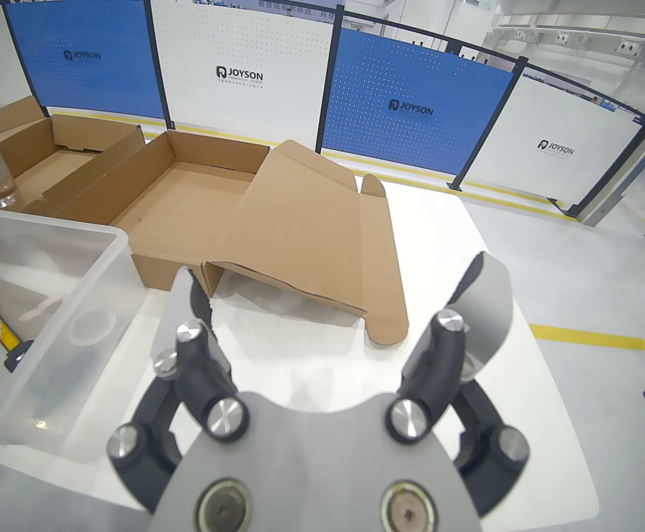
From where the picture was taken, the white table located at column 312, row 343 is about twenty-nine centimetres away.
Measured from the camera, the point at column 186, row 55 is one hundred eighty-nine centimetres away.
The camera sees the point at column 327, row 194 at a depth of forty-six centimetres.
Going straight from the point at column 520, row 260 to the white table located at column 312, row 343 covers two hundred five centimetres.
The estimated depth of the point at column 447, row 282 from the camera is thirty-nine centimetres.
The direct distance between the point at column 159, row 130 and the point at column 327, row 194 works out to two hundred sixty-eight centimetres.
